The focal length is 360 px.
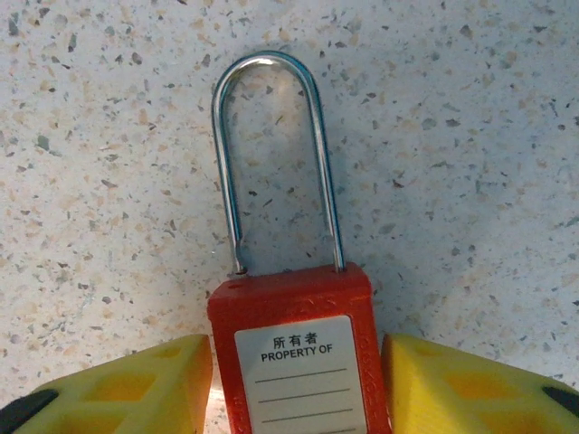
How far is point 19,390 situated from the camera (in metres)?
0.104

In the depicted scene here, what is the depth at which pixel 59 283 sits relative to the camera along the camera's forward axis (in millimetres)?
101

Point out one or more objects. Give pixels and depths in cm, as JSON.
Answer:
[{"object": "red padlock", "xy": [298, 353], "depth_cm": 8.2}]

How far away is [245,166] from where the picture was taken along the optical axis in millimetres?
98

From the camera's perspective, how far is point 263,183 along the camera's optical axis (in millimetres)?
99

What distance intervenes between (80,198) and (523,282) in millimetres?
129

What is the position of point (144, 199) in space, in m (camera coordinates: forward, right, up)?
(0.099, -0.041, 0.006)

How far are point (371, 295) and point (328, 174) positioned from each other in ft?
0.115

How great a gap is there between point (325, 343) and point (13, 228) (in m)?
0.093

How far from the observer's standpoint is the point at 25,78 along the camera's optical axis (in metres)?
0.096

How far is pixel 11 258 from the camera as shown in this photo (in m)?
0.101

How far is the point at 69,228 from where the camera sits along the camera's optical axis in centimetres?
10.0

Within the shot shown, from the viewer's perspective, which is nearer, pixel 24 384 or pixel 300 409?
pixel 300 409

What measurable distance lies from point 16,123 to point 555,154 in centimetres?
15.0

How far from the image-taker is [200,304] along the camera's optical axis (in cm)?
10.2

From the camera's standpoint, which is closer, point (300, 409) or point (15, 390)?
point (300, 409)

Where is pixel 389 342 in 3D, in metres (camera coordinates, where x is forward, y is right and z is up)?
(0.086, 0.024, -0.030)
